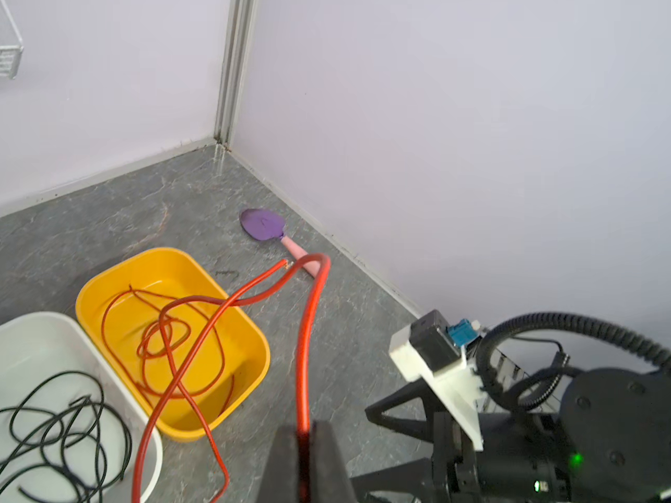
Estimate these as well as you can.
Input: What's the distance to the surface at (x=589, y=463) from the camera position?
Output: 202 mm.
Input: Need to know the nearer one: the surface at (x=316, y=370) or the surface at (x=363, y=236).
Output: The surface at (x=316, y=370).
Input: I'd like the distance from the camera to the surface at (x=63, y=107).
Output: 523 mm.
Input: In this image, is the surface at (x=66, y=487) over 140 mm away from the camera?
Output: Yes.
